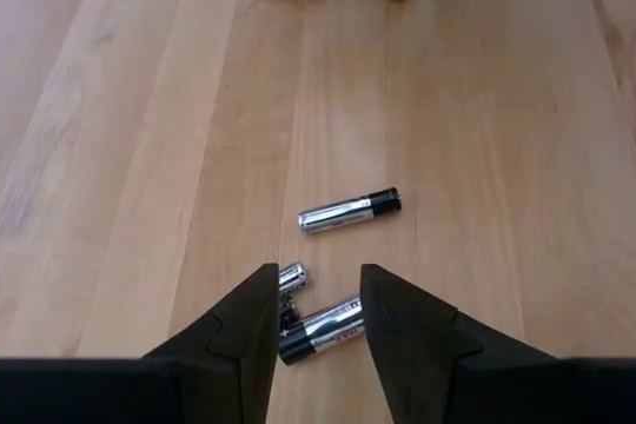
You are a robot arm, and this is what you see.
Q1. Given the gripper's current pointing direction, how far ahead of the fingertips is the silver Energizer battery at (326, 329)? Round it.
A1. 2 cm from the fingertips.

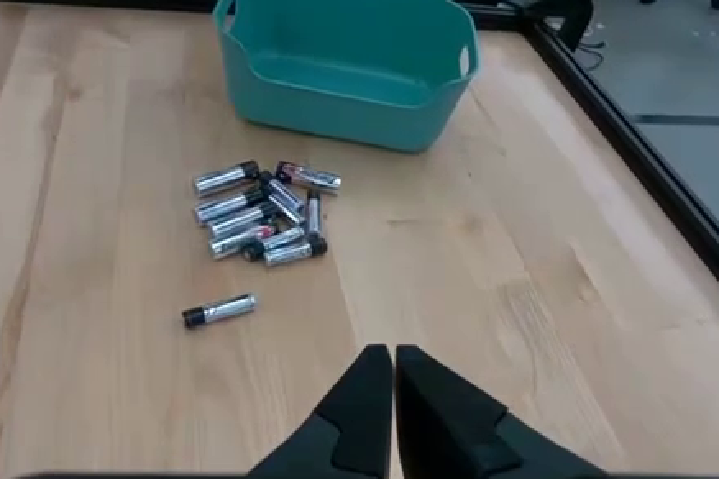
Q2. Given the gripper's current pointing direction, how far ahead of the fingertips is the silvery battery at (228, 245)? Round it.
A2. 23 cm from the fingertips.

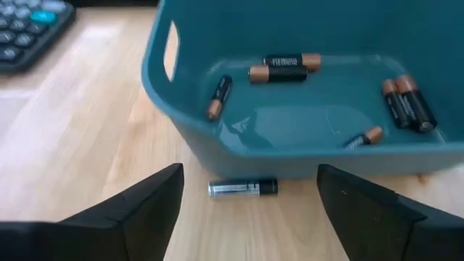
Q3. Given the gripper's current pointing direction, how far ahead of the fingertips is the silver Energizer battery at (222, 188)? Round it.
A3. 2 cm from the fingertips.

